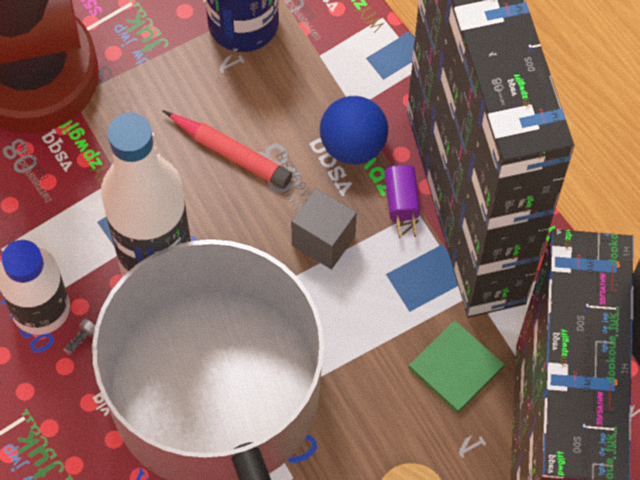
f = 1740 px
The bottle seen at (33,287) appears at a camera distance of 1.3 meters.
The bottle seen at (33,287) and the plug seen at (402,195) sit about 0.3 meters from each other.
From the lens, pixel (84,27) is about 1.5 meters away.
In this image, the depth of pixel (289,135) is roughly 1.5 meters.
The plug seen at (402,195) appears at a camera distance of 1.4 meters.
